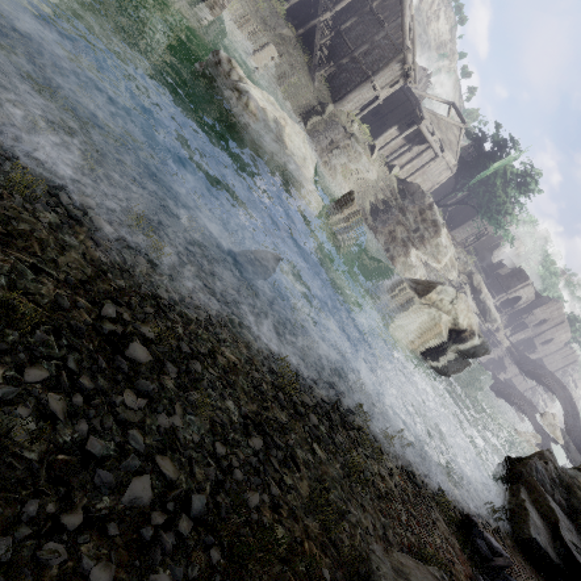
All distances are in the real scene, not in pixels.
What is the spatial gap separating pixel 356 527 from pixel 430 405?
37.6 feet

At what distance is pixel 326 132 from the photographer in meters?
28.3

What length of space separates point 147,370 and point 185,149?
25.9 ft

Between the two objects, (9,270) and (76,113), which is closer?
(9,270)

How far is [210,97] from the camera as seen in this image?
42.9ft

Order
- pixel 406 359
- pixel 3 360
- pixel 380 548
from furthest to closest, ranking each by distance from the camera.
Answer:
pixel 406 359
pixel 380 548
pixel 3 360

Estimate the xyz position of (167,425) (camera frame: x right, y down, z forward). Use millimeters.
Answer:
(-1040, 1149, 3993)

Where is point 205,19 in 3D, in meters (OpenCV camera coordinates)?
(-3.60, -11.73, 17.55)

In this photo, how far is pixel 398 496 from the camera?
23.5ft

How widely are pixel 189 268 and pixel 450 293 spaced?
15004 millimetres

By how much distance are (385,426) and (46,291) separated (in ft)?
24.7

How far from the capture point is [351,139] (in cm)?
2999

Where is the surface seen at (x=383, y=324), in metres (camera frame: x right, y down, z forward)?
(4.19, 1.42, 18.55)

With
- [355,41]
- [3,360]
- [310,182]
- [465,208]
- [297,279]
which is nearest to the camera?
[3,360]

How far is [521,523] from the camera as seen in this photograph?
39.3ft

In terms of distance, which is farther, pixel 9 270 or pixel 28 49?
pixel 28 49

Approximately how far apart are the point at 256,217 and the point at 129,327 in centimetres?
837

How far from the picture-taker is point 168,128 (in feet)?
34.9

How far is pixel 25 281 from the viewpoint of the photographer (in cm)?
389

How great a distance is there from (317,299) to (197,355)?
7395mm

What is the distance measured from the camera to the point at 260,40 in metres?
24.7

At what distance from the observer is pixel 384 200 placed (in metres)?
34.4

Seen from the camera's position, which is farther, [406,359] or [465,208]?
[465,208]
